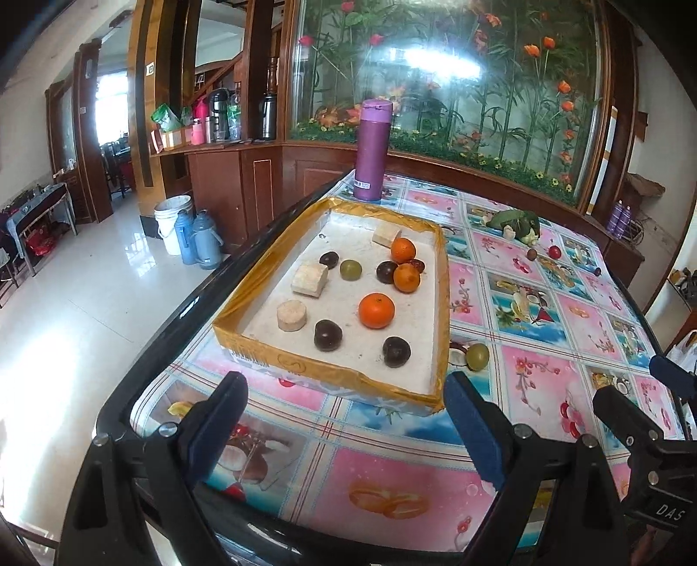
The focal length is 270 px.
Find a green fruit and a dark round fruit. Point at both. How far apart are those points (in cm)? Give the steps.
Green fruit: pixel (478, 352), depth: about 22.4 cm
Dark round fruit: pixel (395, 348), depth: about 22.3 cm
Difference in the image plane: about 8.1 cm
Depth difference = 22.4 - 22.3 = 0.1 cm
Total distance = sqrt(difference in the image plane^2 + depth difference^2) = sqrt(8.1^2 + 0.1^2) = 8.1 cm
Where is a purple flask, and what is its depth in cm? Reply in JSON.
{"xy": [376, 112], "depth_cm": 42.0}
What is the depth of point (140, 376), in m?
0.184
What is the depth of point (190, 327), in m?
0.241
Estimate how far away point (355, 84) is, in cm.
106.6
